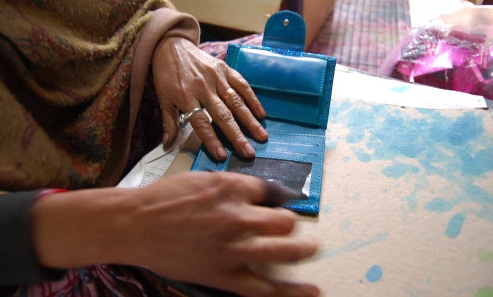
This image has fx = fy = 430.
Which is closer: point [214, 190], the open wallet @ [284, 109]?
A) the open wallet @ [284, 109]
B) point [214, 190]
B
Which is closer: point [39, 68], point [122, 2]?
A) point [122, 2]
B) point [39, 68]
B
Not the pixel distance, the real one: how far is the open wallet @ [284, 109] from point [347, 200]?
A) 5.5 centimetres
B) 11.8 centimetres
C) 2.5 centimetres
B
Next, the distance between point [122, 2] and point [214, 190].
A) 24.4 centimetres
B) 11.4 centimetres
A
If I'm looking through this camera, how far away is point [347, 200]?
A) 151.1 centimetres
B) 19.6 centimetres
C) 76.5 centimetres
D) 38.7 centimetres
D
